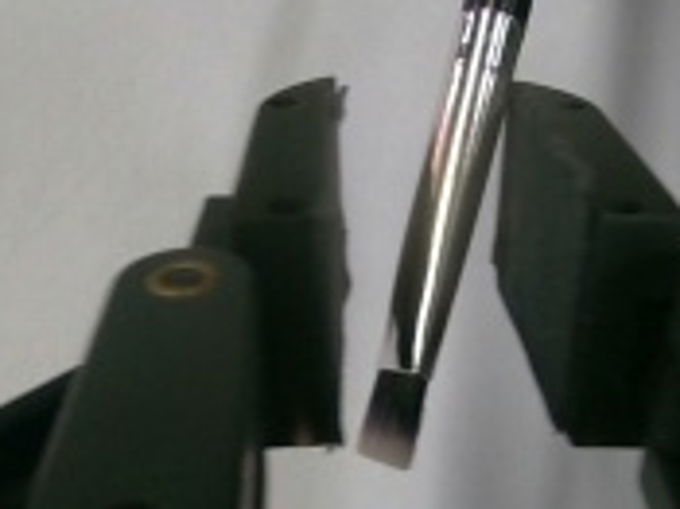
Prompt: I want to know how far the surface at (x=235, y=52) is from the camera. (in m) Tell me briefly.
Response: It's about 0.185 meters away.

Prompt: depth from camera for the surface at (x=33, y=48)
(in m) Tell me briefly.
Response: 0.191 meters from the camera.

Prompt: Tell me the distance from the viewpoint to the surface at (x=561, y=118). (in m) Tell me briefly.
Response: The camera is 0.101 meters from the surface at (x=561, y=118).

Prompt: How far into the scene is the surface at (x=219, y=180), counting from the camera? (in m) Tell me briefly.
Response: Roughly 0.178 meters.

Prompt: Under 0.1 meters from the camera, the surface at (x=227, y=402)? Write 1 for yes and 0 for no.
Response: 1

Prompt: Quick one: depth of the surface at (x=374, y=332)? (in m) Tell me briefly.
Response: 0.166 meters, roughly.

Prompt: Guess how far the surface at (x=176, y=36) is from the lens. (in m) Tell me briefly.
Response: About 0.187 meters from the camera.

